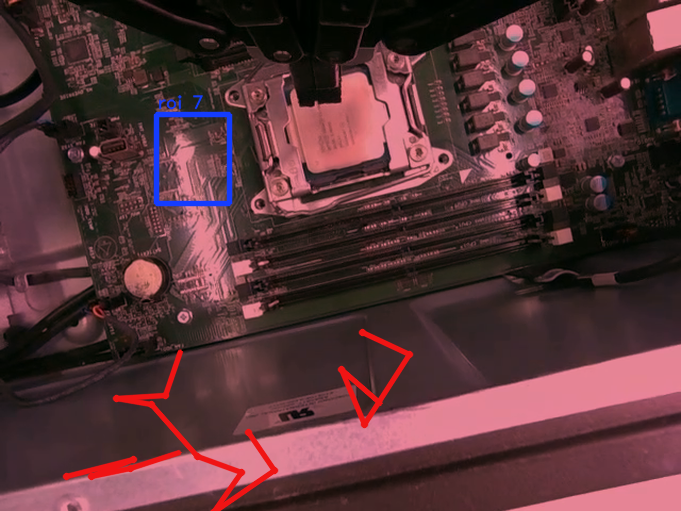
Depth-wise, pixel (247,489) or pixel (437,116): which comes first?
I'd say pixel (247,489).
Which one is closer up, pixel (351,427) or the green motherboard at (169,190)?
pixel (351,427)
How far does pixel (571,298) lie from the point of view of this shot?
Estimated at 15.7 centimetres.
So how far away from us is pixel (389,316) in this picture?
Looks like 18.4 centimetres.
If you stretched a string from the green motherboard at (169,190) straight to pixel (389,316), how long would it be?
It comes to 12.8 centimetres.
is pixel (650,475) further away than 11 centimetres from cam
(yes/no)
No
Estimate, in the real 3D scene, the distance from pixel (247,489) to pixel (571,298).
Close to 13.8 centimetres.
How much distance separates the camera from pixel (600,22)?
Approximately 20.4 centimetres.
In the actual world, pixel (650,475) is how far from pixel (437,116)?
I'd say 17.7 centimetres.
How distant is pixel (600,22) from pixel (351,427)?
Estimated: 23.2 centimetres.
